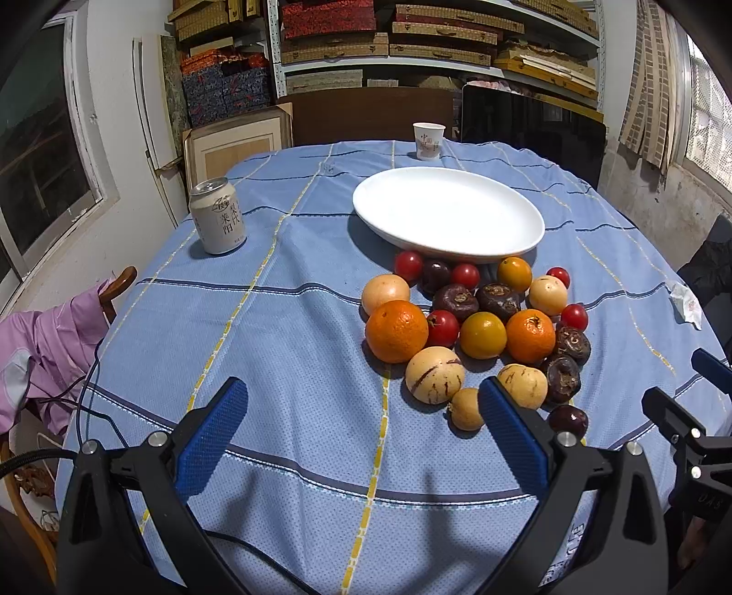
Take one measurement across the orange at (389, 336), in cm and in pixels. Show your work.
Actual span ≈ 4.6 cm
Edges: (372, 351), (421, 310)
Span in pixels = sqrt((421 - 372)^2 + (351 - 310)^2) = 64 px
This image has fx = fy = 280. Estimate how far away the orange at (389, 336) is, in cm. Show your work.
Distance = focal length * actual span / span in pixels = 280 * 4.6 / 64 = 20.1 cm
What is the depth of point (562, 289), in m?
0.223
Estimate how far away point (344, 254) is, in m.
0.318
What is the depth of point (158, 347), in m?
0.224
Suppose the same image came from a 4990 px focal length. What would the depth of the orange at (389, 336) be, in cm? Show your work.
Distance = focal length * actual span / span in pixels = 4990 * 4.6 / 64 = 358.7 cm
